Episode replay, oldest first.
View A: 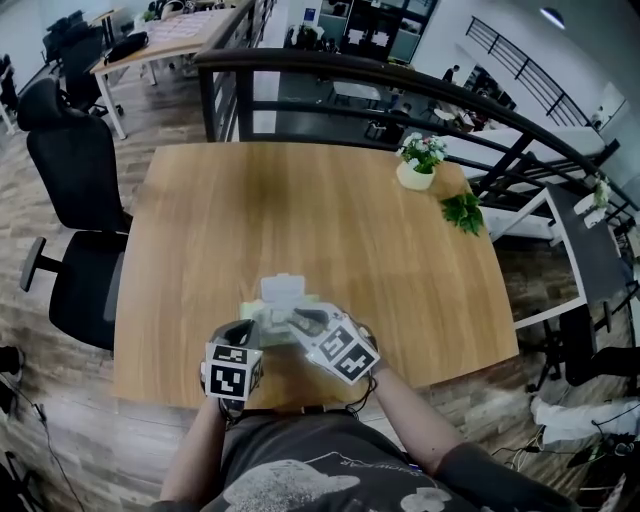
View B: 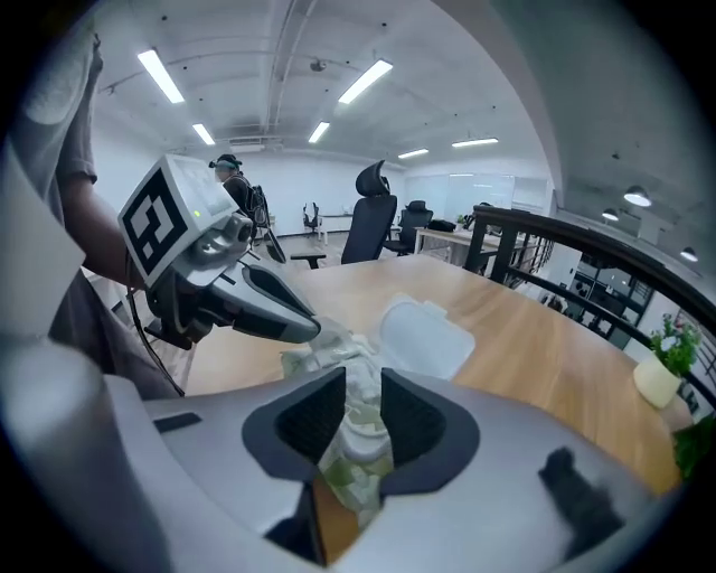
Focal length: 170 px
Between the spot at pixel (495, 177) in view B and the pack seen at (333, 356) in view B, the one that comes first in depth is the pack seen at (333, 356) in view B.
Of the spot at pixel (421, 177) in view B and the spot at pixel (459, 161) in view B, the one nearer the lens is the spot at pixel (459, 161) in view B.
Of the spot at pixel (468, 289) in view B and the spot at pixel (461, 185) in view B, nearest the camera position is the spot at pixel (468, 289) in view B.
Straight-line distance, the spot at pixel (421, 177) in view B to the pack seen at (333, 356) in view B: twenty-one feet.
